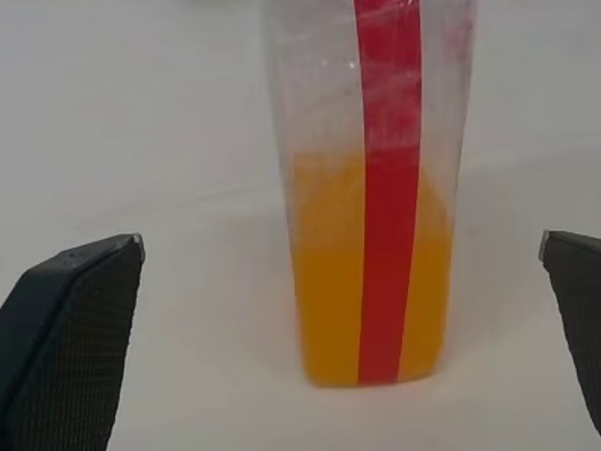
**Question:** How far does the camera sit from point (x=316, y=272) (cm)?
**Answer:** 15.5 cm

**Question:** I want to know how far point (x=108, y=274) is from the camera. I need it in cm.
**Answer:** 8.5 cm

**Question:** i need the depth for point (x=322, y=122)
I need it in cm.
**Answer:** 13.2 cm

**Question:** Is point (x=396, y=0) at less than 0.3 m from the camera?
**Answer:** yes

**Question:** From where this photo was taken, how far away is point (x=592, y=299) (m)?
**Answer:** 0.089 m

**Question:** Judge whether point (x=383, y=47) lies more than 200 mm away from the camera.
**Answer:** no

